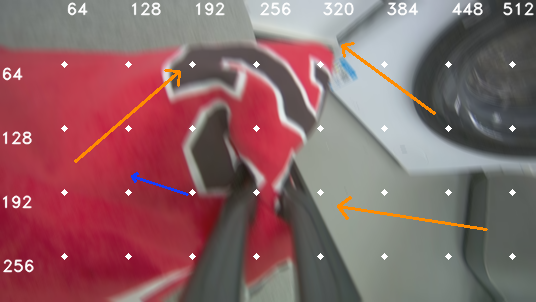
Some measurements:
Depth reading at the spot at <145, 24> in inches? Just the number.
6.2

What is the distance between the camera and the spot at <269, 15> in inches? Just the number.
20.9

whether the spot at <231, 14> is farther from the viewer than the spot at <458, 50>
no

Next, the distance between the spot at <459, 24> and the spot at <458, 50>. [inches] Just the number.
2.0

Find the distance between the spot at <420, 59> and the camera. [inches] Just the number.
18.8

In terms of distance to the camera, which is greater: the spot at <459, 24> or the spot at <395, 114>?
spot at <395, 114>

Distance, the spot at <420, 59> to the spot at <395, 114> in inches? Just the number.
6.0

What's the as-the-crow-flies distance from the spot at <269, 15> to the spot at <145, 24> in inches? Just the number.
18.2

